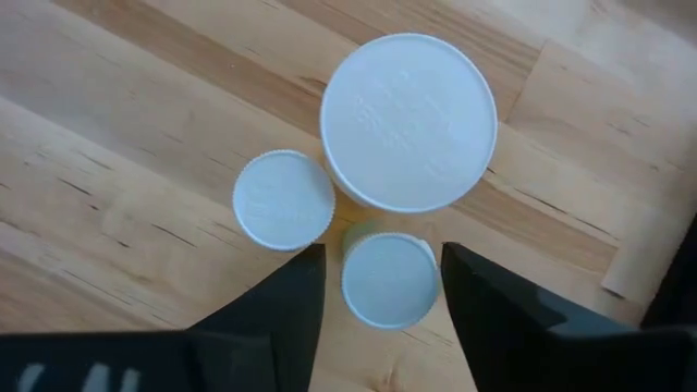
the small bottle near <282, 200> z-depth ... 9 cm
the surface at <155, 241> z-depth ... 15 cm
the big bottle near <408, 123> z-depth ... 9 cm
